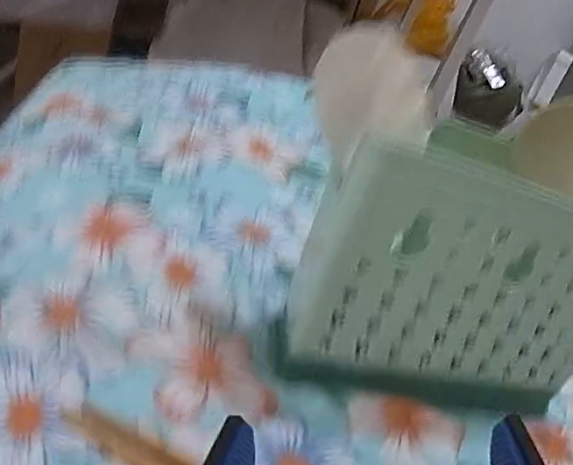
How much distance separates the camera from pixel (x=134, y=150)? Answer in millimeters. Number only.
375
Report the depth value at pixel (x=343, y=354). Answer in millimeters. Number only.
260
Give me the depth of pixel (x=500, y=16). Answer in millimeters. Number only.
2053
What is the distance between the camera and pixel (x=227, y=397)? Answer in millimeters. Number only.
239
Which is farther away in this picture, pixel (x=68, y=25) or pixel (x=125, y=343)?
pixel (x=68, y=25)
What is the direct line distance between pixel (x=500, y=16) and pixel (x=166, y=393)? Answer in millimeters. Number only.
2289
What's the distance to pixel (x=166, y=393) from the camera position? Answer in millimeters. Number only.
232
